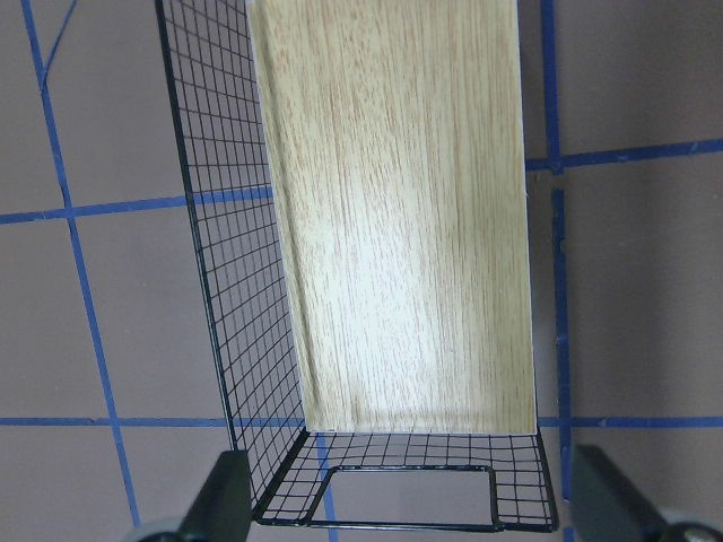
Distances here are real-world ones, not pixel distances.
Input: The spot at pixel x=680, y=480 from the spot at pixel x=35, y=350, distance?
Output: 681 mm.
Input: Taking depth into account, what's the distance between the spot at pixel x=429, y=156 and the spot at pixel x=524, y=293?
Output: 111 mm.
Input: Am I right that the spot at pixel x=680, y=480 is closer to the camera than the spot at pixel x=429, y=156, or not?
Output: No.
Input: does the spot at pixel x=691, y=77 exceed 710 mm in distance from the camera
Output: No.
